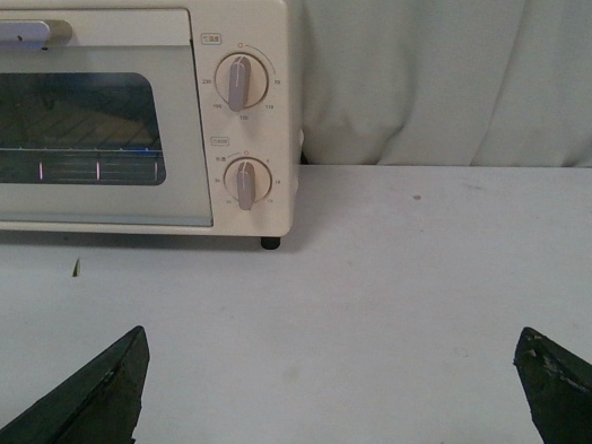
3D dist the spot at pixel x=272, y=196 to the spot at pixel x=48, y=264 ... 8.1 in
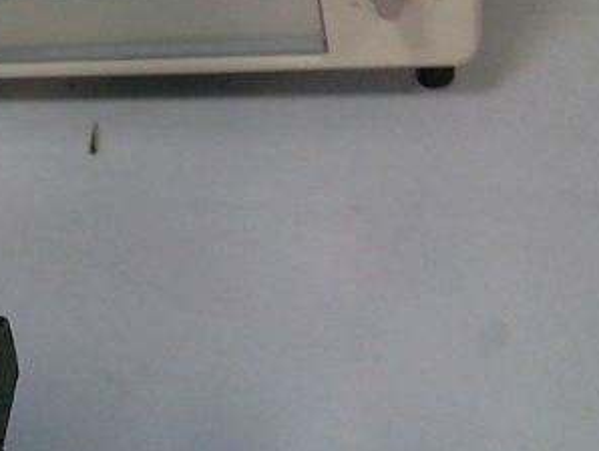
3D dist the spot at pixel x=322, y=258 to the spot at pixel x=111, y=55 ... 5.8 in
